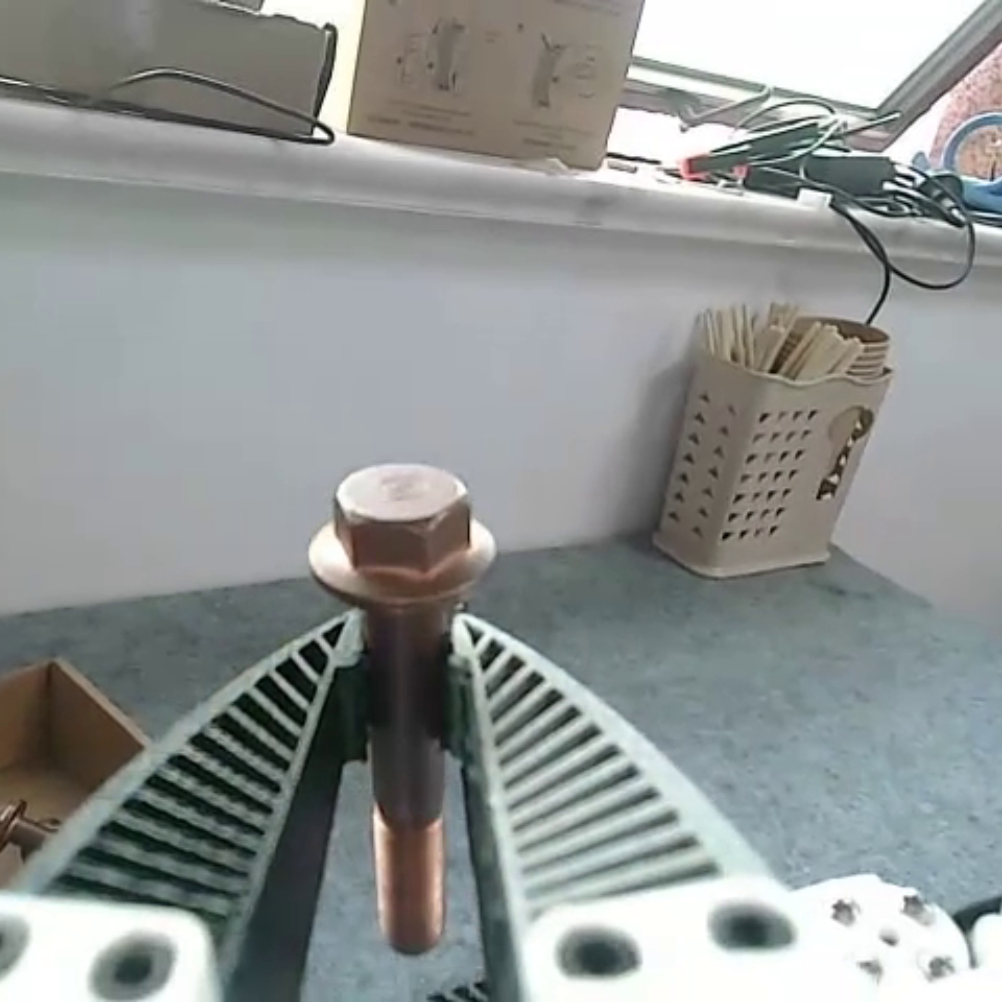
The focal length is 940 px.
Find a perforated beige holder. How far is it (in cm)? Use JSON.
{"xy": [769, 454], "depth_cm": 69.1}
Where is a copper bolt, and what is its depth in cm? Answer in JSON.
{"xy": [401, 547], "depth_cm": 11.5}
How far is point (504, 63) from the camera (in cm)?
58.6
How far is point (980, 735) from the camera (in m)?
0.572
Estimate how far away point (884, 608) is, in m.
0.720
